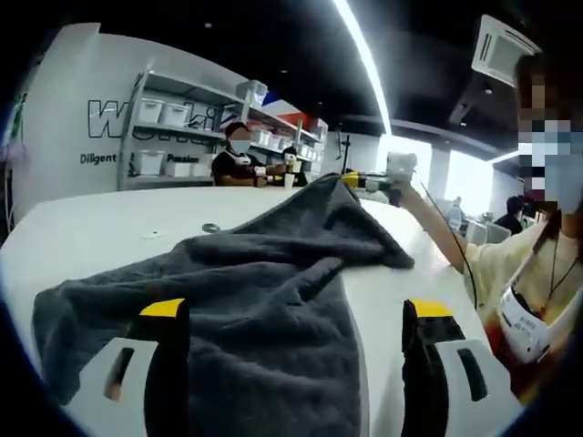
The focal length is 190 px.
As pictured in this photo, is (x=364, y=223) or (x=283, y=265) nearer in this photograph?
(x=283, y=265)

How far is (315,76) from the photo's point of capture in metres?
2.806

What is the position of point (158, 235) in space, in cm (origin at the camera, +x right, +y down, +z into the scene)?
(-26.4, 3.3, 30.8)

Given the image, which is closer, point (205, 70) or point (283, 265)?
point (283, 265)

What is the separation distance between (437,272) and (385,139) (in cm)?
581.4

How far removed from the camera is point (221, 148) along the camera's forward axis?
2862mm

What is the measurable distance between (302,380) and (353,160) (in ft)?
20.139

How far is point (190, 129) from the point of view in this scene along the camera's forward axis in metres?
1.752

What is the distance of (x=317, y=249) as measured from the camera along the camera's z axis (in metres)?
0.295

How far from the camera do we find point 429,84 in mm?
2048

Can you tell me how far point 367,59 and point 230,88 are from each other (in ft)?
7.290

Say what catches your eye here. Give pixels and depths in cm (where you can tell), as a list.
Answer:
- dark grey towel (264,291): 20.7 cm
- white table (100,228)

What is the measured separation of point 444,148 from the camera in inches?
164.80

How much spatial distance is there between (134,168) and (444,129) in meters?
6.275

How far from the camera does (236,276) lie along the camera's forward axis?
0.692 ft

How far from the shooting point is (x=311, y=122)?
483.4 centimetres

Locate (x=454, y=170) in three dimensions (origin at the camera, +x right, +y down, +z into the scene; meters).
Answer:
(4.527, -1.348, 3.960)

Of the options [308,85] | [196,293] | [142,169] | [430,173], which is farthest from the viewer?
[430,173]
